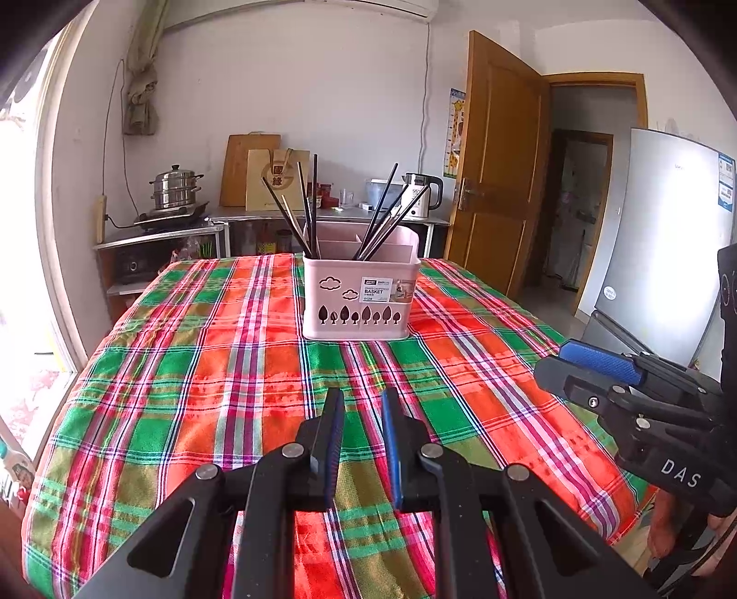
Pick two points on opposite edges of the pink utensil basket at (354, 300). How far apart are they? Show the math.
Real size ≈ 13.8 cm
Edges: (304, 281), (415, 282)
Size in pixels = √((415 - 304)² + (282 - 281)²) = 111 px
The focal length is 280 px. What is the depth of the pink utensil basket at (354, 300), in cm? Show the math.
Depth = focal length · real size / size in pixels = 280 · 13.8 / 111 = 34.8 cm
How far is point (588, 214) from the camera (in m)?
2.720
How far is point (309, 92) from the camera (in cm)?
122.0
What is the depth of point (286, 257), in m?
0.638
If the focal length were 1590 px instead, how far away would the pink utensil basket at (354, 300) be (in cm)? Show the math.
Depth = focal length · real size / size in pixels = 1590 · 13.8 / 111 = 197.7 cm
